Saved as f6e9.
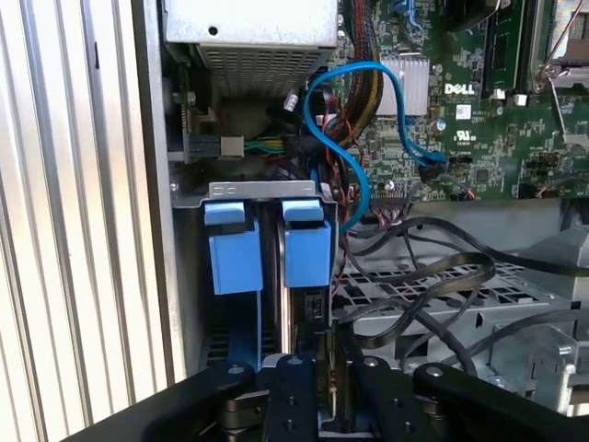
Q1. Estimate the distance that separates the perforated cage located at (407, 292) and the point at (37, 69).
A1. 0.313m

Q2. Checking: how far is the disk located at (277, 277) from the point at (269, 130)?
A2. 0.136m

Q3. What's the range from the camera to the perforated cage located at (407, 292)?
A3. 0.275m

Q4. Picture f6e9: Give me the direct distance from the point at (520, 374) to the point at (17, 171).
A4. 0.373m

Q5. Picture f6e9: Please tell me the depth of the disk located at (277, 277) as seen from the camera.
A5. 0.170m

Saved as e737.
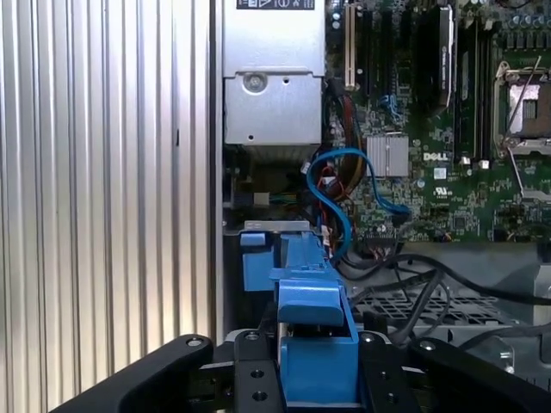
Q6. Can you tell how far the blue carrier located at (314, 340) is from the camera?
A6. 0.107m

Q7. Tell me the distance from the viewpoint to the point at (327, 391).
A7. 0.104m

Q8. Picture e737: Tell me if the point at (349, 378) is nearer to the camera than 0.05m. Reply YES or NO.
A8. NO

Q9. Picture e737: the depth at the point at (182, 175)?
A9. 0.376m

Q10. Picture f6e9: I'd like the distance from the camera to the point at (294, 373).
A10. 0.099m

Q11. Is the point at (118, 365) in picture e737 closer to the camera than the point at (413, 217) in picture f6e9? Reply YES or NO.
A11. NO

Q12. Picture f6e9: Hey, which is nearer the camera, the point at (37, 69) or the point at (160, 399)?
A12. the point at (160, 399)

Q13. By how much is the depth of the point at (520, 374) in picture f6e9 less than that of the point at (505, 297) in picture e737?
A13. 0.089m

